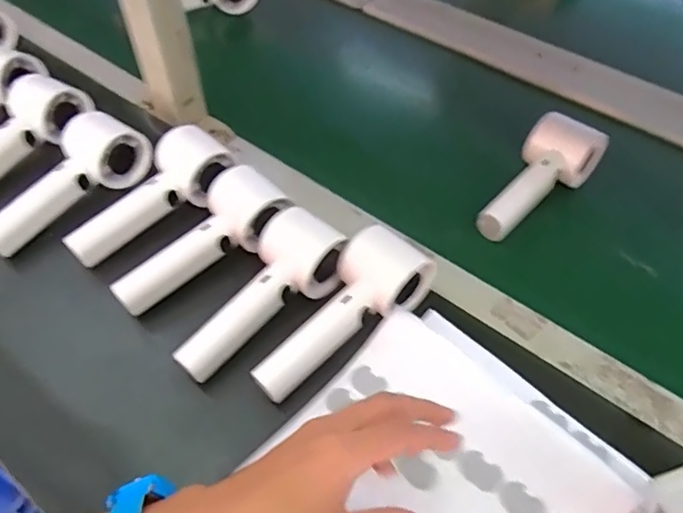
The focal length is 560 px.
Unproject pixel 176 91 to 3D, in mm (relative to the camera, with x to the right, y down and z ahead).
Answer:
(-166, -165, 556)

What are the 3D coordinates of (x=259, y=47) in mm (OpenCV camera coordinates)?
(-118, -301, 800)

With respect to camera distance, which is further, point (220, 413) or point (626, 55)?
point (626, 55)

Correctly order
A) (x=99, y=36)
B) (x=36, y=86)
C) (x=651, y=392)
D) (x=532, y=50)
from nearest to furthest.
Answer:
(x=651, y=392)
(x=36, y=86)
(x=532, y=50)
(x=99, y=36)

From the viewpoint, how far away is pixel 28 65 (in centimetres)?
59.6

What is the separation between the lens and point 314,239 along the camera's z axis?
1.411 feet

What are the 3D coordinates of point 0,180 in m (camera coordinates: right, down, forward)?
(-0.338, -0.075, 0.551)

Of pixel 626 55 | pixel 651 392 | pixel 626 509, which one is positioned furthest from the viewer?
pixel 626 55

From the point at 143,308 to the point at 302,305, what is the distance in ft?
0.416

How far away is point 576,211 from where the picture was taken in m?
0.563

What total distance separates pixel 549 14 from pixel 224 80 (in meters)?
0.742

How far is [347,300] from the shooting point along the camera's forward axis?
412 mm

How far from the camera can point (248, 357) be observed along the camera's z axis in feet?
1.402

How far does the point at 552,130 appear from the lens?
546 millimetres

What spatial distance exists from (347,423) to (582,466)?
0.555ft

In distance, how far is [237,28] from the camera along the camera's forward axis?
78.2cm

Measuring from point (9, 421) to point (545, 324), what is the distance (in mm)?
438

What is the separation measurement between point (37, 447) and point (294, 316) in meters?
0.224

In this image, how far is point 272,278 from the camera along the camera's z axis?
0.425 m

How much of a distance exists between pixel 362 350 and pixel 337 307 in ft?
0.133

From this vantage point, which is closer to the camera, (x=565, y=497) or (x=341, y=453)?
(x=341, y=453)

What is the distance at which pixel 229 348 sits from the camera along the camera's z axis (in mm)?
415

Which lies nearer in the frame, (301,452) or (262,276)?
(301,452)
